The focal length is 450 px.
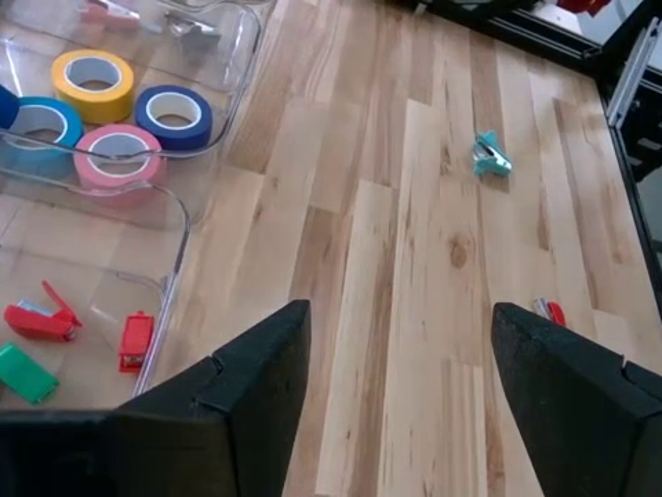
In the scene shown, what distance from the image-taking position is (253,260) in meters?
0.38

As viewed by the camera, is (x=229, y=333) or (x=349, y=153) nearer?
(x=229, y=333)

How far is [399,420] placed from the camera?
34.2 cm

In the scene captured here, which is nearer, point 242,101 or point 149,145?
point 149,145

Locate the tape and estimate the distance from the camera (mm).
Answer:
(127,152), 371 mm

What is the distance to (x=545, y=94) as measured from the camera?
24.92 inches

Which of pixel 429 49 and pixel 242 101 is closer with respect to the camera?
pixel 242 101

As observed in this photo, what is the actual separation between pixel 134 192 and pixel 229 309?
119mm

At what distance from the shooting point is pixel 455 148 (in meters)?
0.52

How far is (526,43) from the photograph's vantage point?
2.221 ft

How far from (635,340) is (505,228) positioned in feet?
0.59

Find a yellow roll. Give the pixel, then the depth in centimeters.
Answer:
(94, 83), 39.9 centimeters

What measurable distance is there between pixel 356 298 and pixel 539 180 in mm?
305

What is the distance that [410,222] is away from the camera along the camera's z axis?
442 mm

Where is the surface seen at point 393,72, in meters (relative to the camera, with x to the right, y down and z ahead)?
(0.079, -0.221, 0.557)

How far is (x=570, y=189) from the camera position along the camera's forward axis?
538 mm

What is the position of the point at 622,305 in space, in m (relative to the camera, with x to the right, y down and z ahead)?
(0.320, 0.063, 0.464)

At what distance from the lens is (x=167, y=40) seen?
1.555 ft

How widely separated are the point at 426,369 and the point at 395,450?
71 millimetres
